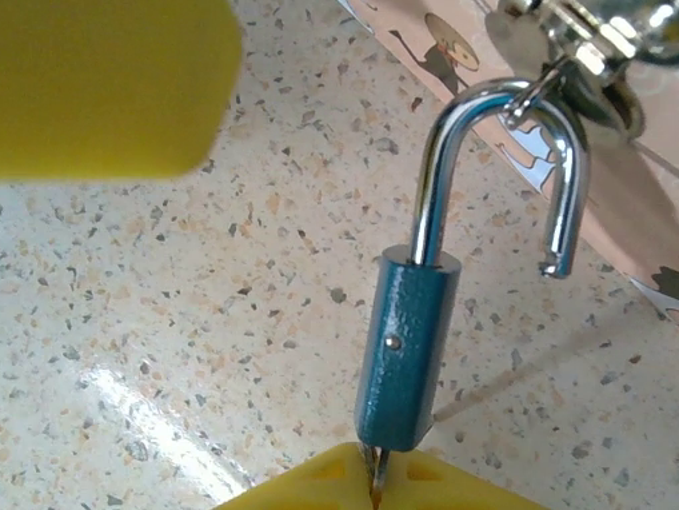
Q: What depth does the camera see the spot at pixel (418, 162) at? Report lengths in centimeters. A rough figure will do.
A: 12
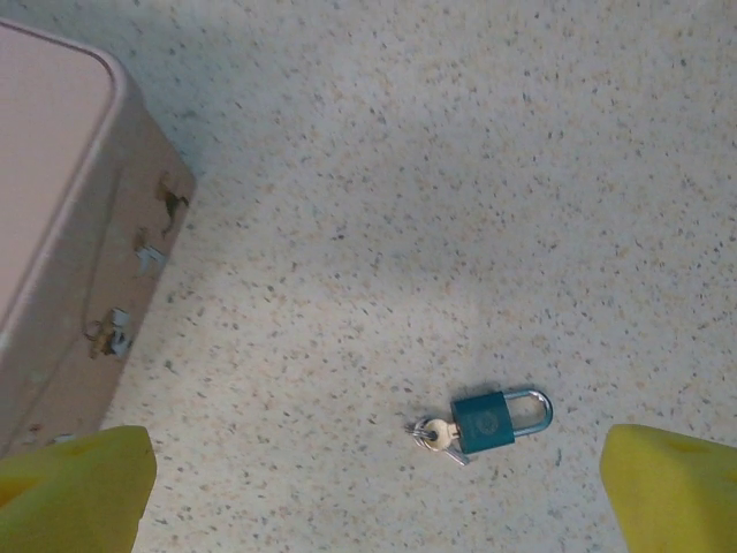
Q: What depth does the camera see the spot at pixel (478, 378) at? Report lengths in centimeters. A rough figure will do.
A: 22
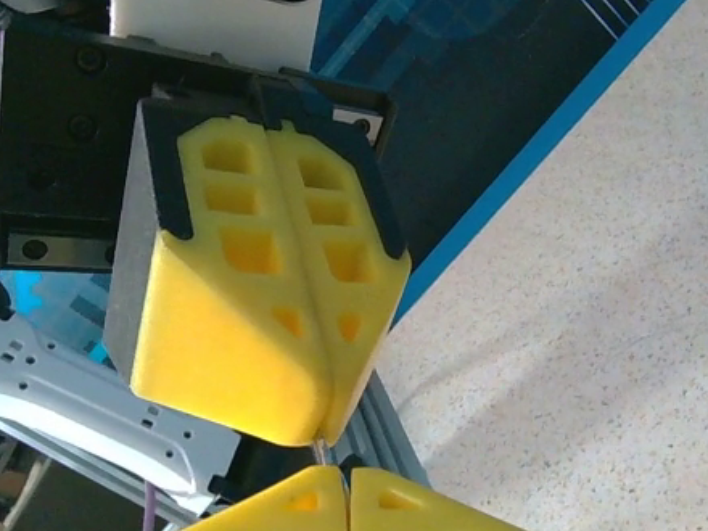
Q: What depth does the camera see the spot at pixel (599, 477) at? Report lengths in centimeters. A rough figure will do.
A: 40
